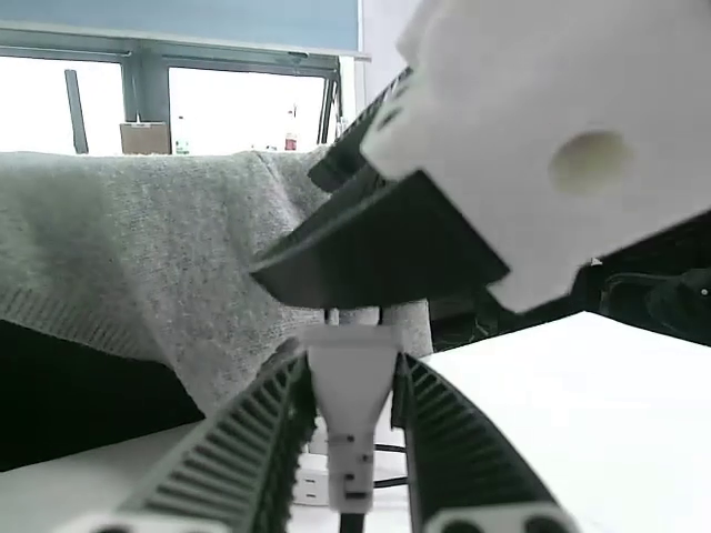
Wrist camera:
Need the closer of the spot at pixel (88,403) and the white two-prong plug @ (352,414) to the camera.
The white two-prong plug @ (352,414)
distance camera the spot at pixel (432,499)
8.1 centimeters
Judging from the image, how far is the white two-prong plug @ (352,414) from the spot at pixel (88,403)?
43.6 centimeters
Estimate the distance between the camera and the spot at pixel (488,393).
47.5 centimeters
